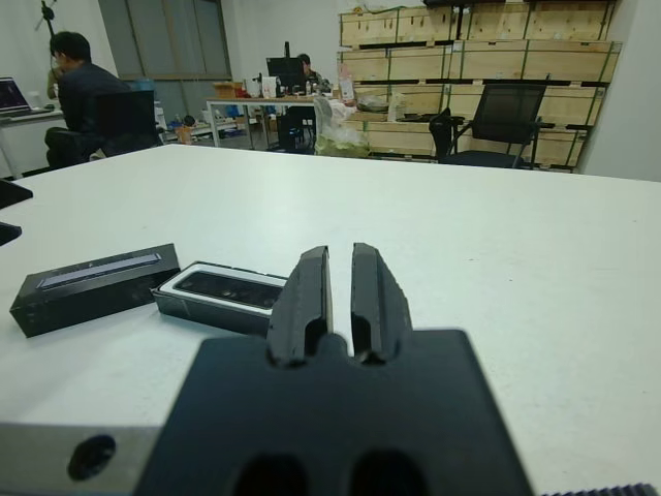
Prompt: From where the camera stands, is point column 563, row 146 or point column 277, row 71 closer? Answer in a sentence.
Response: Point column 563, row 146 is closest.

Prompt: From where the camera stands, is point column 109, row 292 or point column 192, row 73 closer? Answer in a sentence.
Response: Point column 109, row 292 is closest.

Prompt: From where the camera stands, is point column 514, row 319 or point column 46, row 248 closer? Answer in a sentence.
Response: Point column 514, row 319 is closest.

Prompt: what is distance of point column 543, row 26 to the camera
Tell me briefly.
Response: 2.18 m or so.

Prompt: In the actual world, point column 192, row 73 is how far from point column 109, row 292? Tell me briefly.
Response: Roughly 5.10 m.

